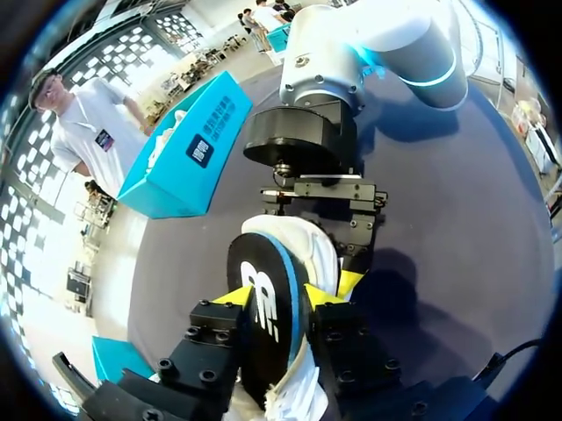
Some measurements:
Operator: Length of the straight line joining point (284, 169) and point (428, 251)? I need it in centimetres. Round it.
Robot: Best guess: 17 centimetres.
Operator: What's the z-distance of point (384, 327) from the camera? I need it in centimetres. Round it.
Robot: 14 centimetres or so.
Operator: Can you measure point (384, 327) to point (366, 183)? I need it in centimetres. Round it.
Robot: Around 14 centimetres.
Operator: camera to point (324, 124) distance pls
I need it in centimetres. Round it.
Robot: Approximately 11 centimetres.
